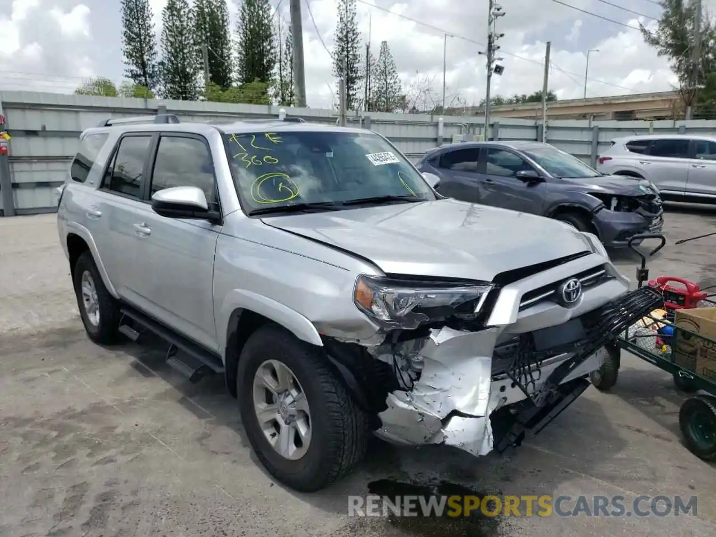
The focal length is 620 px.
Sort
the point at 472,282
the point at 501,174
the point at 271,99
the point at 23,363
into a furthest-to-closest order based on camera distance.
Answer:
1. the point at 271,99
2. the point at 501,174
3. the point at 23,363
4. the point at 472,282

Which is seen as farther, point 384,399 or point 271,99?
point 271,99

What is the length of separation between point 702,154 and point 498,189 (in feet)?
23.1

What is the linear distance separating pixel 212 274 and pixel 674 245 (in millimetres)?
8954

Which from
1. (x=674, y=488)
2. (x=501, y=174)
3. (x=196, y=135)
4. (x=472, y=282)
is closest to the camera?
(x=472, y=282)

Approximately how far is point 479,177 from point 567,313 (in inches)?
283

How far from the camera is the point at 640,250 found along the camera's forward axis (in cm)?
952

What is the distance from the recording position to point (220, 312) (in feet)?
11.2

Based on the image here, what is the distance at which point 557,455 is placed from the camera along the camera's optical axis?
3.55m

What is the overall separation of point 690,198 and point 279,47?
34668 mm

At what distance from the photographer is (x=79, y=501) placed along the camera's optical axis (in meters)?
3.14

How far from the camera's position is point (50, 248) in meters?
9.84

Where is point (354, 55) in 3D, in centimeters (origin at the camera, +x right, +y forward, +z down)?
(-21, 4203, -1449)

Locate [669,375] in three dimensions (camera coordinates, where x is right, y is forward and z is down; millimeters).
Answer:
(2421, 4801, 829)

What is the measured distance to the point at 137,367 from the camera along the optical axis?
16.3ft

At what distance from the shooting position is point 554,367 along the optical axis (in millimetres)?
3100

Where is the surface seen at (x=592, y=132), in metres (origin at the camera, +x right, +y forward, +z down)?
(8.07, 21.27, -4.67)

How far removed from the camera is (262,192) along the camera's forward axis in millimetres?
3605

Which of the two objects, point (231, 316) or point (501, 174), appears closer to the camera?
point (231, 316)

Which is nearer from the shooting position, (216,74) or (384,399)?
(384,399)

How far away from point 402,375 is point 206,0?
4491cm

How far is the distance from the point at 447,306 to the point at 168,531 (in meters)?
1.68

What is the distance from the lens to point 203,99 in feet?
135
